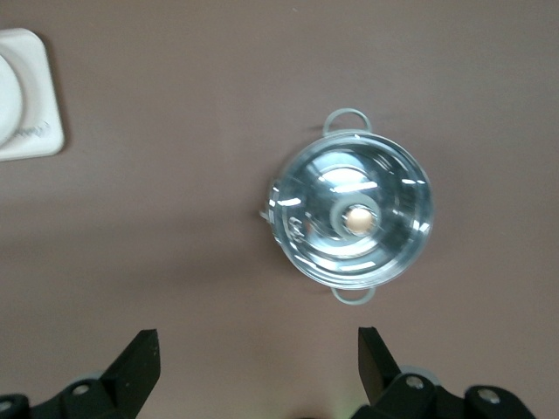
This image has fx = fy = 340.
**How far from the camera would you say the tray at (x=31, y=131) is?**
Roughly 63.2 cm from the viewpoint.

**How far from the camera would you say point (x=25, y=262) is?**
Roughly 67.7 cm from the viewpoint.

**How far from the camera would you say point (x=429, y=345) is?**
Roughly 68.1 cm from the viewpoint.

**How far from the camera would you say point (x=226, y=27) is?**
Roughly 59.6 cm from the viewpoint.

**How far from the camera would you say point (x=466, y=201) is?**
Roughly 63.3 cm from the viewpoint.

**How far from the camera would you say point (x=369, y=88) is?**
Roughly 60.6 cm from the viewpoint.

